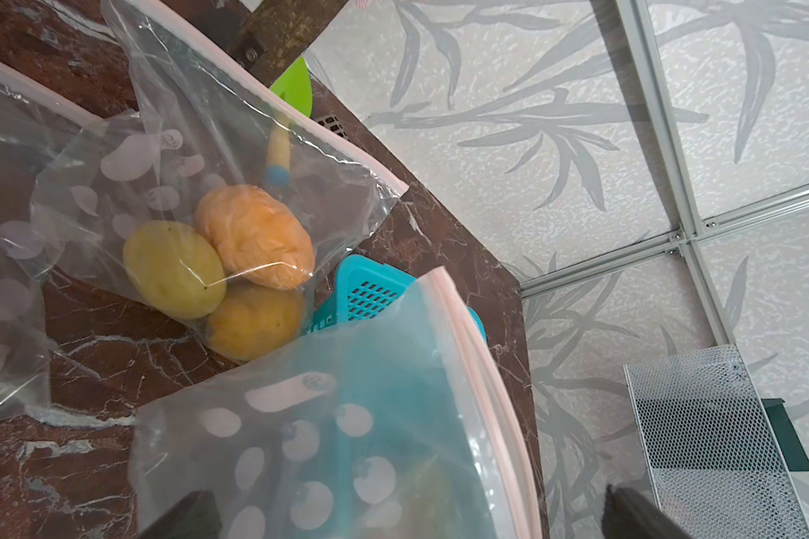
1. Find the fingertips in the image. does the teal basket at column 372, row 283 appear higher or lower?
Higher
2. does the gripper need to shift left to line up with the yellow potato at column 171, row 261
Yes
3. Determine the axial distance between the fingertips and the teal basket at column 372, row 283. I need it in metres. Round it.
0.29
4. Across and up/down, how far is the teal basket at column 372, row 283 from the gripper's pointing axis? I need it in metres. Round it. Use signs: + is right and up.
-0.04, -0.09
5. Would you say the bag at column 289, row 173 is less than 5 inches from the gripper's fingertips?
No
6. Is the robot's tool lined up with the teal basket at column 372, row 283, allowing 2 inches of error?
No
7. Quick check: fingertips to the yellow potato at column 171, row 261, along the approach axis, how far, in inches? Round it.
7
